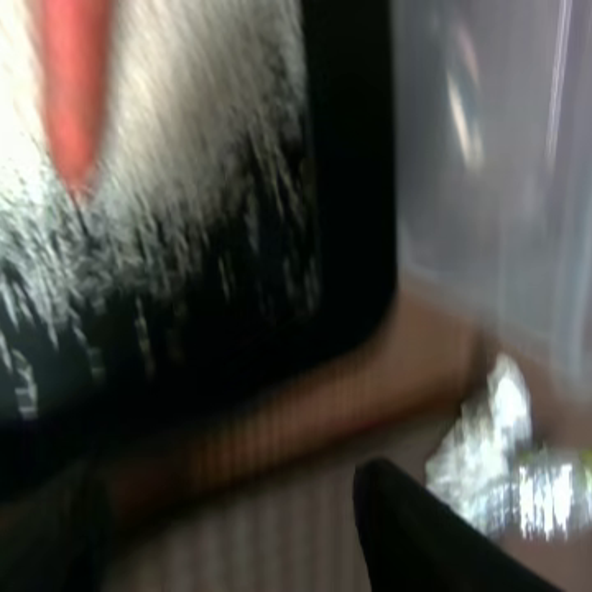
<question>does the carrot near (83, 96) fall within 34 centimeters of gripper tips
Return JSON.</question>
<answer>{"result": true}</answer>
